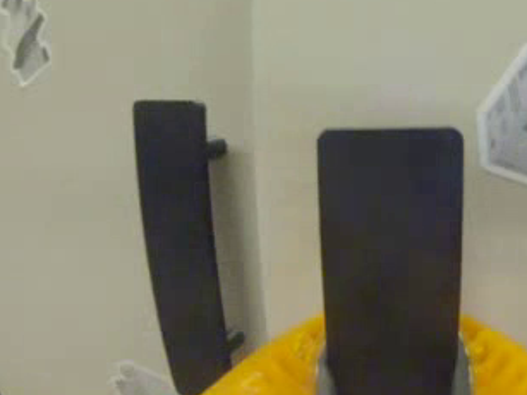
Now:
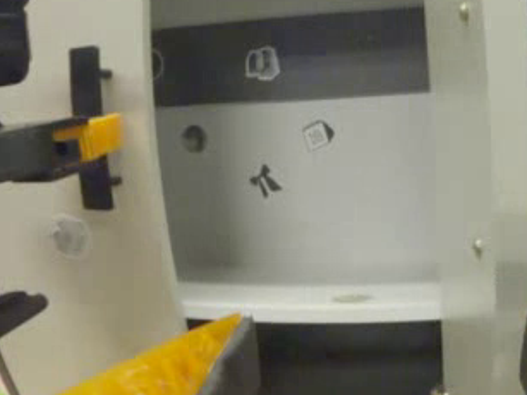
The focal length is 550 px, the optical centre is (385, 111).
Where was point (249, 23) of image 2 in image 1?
hidden
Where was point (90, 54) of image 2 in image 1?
[191, 118]
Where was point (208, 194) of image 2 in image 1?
hidden
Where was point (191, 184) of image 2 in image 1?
hidden
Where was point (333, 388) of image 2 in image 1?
out of view
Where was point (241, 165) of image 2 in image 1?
hidden
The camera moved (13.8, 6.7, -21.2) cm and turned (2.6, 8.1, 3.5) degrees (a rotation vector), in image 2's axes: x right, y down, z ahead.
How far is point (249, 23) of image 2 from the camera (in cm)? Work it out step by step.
Match in image 1: hidden, so can't triangulate
Depth ≈ 73.1 cm
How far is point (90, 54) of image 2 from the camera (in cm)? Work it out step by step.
Match in image 1: (191, 118)
Lens distortion: too large to triangulate
Depth ≈ 38.6 cm
